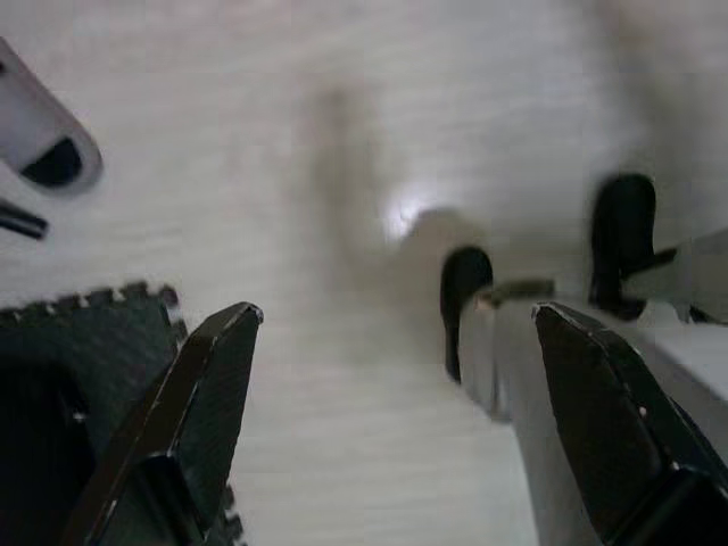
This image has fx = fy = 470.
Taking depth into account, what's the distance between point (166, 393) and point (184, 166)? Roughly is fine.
0.58 m.

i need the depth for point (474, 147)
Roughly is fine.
0.57 m.

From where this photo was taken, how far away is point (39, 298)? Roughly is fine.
0.63 m.

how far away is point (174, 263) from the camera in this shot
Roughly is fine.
0.62 m.

